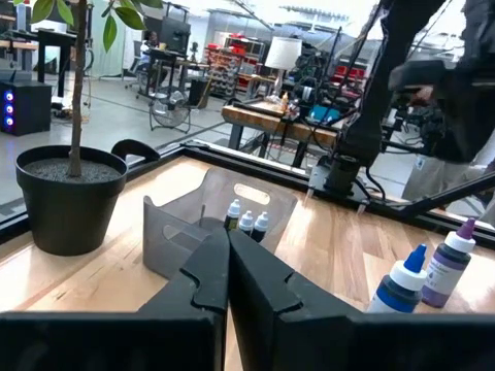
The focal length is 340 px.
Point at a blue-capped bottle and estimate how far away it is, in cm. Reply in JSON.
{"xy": [396, 299], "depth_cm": 30.6}
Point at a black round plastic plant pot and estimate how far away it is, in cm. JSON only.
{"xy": [68, 206], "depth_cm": 34.2}
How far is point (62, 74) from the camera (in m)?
3.44
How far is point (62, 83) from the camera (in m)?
3.54
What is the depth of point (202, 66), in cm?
435.9
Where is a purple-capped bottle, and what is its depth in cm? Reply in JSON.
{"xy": [449, 263], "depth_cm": 40.7}
